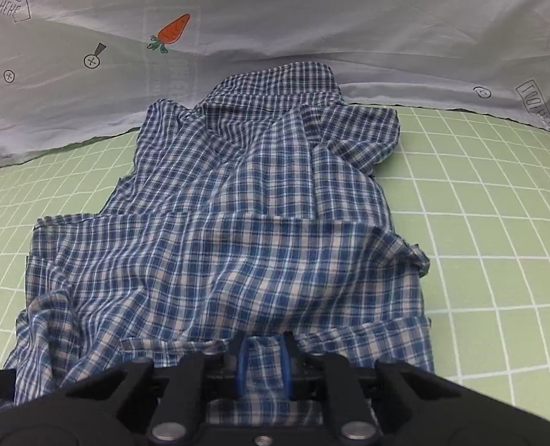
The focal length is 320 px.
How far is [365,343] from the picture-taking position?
0.140 metres

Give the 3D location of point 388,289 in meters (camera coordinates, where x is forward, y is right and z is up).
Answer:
(0.162, 0.061, -0.034)

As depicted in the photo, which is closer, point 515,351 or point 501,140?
point 515,351

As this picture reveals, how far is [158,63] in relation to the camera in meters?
0.413

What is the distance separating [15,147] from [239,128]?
0.461 m

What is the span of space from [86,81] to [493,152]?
22.85 inches

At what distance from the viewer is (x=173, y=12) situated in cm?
36.0

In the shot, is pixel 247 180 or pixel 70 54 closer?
pixel 247 180

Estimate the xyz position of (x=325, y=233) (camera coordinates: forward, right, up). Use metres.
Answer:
(0.162, 0.026, -0.005)

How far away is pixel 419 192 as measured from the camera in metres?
0.268

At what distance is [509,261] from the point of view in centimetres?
20.3

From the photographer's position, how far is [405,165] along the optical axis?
29.8 cm

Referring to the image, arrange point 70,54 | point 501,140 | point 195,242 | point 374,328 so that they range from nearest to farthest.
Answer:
point 374,328, point 195,242, point 501,140, point 70,54

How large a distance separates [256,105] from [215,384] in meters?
0.358

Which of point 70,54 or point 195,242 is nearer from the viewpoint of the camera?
point 195,242

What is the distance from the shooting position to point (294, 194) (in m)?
0.210

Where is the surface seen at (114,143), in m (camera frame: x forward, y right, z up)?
(0.414, -0.228, 0.120)

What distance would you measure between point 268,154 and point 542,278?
0.773ft

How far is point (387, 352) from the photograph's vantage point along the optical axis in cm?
13.8

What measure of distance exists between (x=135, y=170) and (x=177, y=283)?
14.8 cm

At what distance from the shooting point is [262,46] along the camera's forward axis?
40.4 centimetres

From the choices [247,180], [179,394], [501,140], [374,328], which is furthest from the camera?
[501,140]

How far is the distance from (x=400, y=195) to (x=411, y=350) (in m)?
0.162
